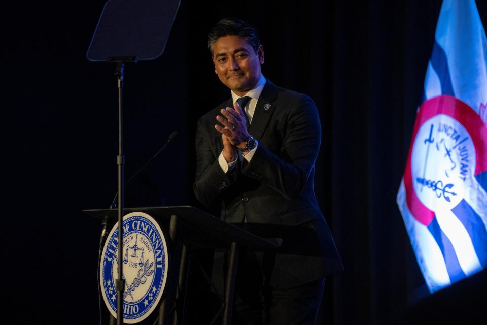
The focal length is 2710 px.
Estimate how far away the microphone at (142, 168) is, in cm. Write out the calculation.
Opposite edges: (176, 131), (109, 207)
Physical span parallel to the image plane ≈ 29.4 cm
Span in pixels = √((176 − 109)² + (207 − 131)²) = 101 px
Distance = focal length × physical span / span in pixels = 2710 × 29.4 / 101 = 788.9 cm
